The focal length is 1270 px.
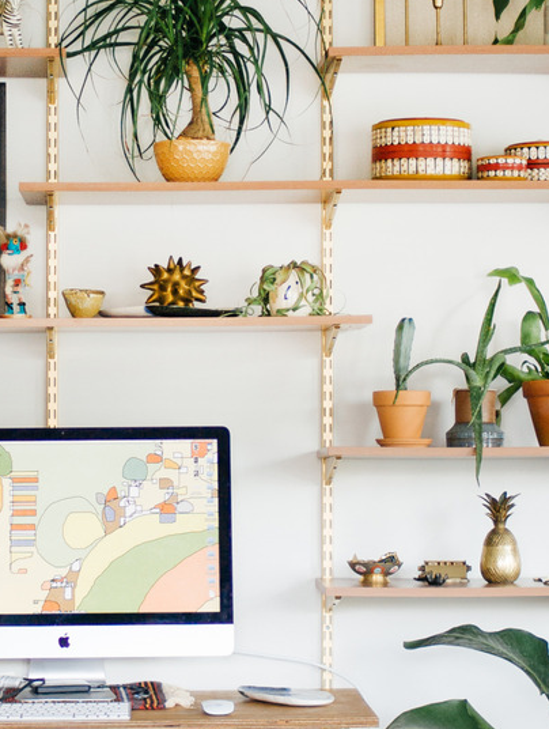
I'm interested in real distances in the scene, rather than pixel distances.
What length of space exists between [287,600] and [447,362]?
650mm

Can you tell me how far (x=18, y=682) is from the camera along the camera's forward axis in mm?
2661

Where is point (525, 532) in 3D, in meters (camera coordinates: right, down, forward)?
(0.55, 0.37, 2.87)

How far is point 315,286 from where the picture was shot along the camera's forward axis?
268cm

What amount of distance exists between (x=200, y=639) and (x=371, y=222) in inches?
38.9

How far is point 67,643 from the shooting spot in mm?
2589

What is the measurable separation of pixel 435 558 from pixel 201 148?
1034mm

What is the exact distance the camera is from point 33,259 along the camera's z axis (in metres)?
2.79

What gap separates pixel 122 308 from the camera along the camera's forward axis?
2656mm

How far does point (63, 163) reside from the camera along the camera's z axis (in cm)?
281

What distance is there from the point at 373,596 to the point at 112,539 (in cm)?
55

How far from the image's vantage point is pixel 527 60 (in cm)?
279

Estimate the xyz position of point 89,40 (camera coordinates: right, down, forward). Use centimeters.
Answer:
(-41, -73, 281)

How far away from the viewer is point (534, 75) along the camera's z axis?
2895mm

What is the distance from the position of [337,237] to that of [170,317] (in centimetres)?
48

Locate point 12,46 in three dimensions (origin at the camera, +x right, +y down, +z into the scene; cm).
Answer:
(-56, -68, 269)

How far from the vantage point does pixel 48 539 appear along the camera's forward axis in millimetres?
2614

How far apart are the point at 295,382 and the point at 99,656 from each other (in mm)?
730
